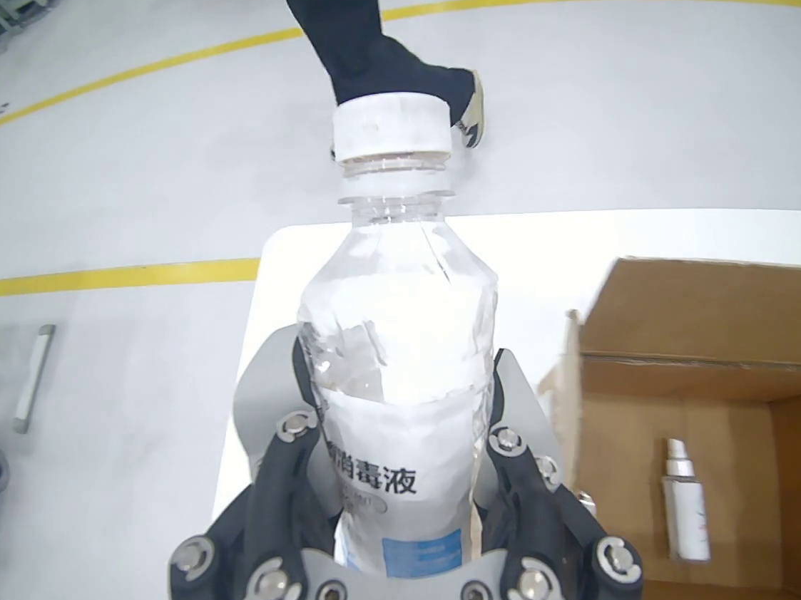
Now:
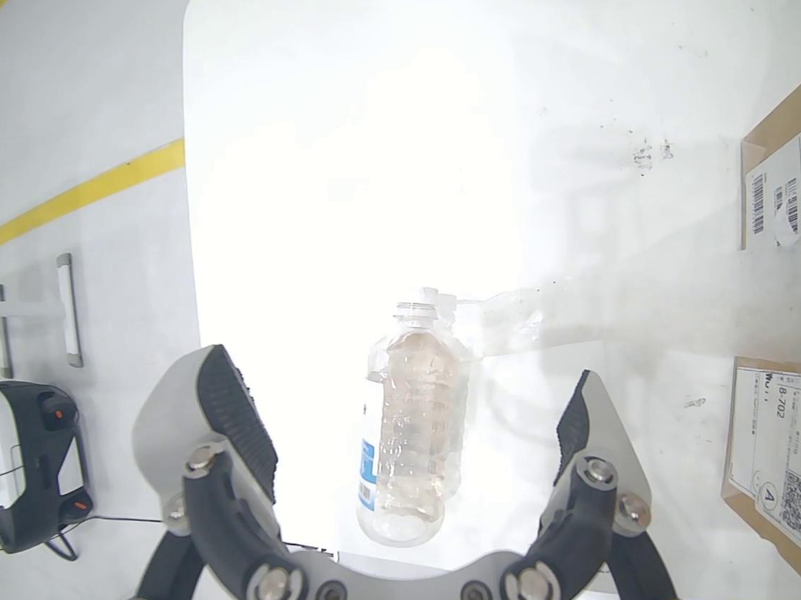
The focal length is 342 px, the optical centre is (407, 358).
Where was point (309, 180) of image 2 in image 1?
hidden
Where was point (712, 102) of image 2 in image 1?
[524, 365]
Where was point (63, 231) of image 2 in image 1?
[55, 305]
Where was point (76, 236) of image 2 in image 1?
[66, 313]
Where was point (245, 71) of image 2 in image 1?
[296, 291]
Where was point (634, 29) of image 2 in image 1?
[493, 326]
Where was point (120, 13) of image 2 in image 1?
[172, 154]
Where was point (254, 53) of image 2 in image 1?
[304, 284]
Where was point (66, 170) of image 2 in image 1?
[79, 256]
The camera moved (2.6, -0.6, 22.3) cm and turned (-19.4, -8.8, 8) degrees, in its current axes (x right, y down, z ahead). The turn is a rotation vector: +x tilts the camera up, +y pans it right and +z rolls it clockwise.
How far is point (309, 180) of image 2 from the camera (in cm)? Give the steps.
In image 1: hidden, so can't triangulate
Depth ≈ 29.5 cm
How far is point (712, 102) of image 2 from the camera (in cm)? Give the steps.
In image 1: (524, 365)
Lens distortion: too large to triangulate
Depth ≈ 20.1 cm
